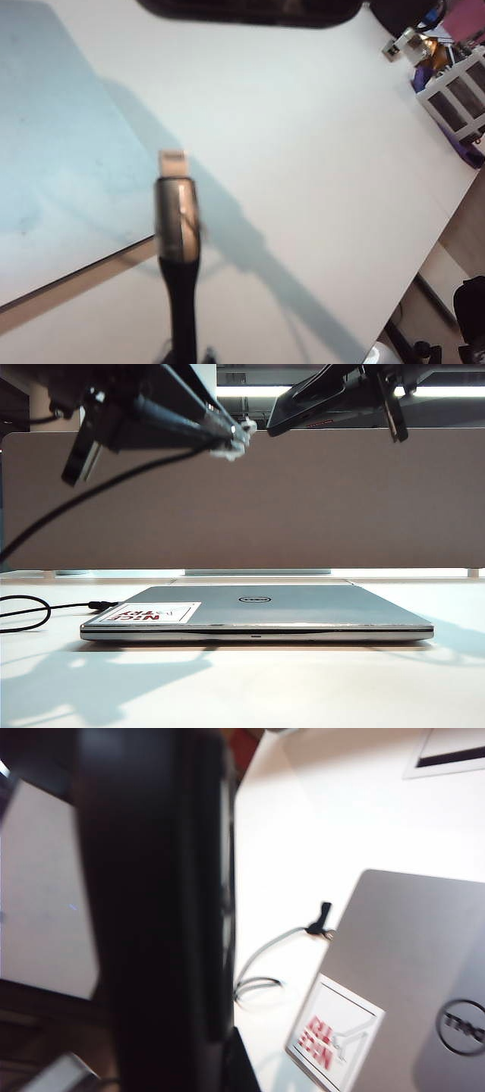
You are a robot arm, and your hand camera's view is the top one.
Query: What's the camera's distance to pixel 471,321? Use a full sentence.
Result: From the lens, pixel 471,321 is about 132.6 cm away.
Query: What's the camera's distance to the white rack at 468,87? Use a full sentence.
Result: From the lens, the white rack at 468,87 is about 97.1 cm away.
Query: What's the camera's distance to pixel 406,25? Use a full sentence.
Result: From the lens, pixel 406,25 is about 122.6 cm away.
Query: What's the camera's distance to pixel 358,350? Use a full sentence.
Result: From the lens, pixel 358,350 is about 40.5 cm away.
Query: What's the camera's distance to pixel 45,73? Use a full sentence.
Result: From the lens, pixel 45,73 is about 31.9 cm away.
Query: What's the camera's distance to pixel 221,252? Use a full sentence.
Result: From the lens, pixel 221,252 is about 36.0 cm away.
